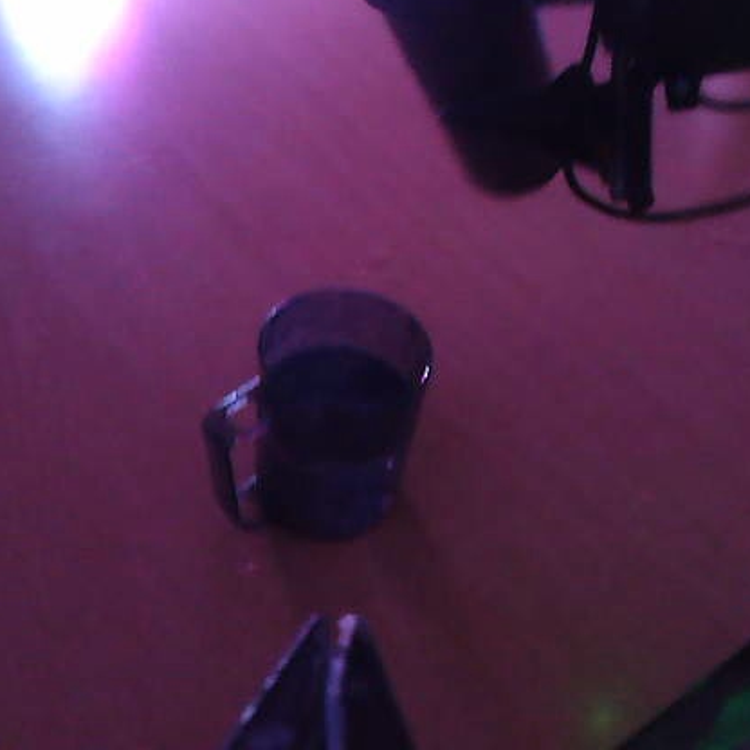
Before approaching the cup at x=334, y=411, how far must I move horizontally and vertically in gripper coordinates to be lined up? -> left by 2.5 cm, then down by 12.0 cm
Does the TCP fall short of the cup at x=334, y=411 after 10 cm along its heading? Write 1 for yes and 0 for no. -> 1
